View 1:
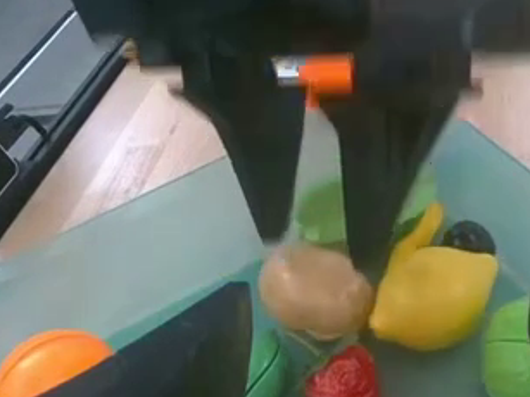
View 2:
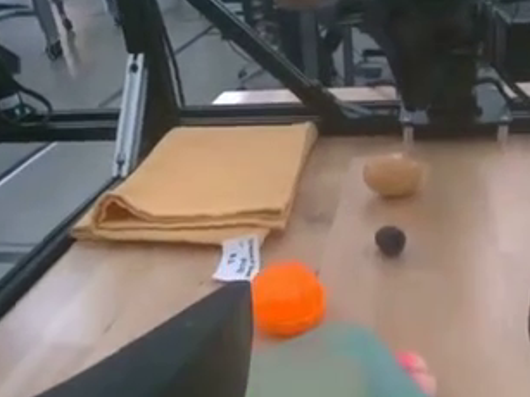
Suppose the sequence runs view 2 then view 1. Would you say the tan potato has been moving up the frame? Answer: no
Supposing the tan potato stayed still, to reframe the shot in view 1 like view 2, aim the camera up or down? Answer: down
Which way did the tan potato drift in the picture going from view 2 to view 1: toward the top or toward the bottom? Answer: toward the bottom
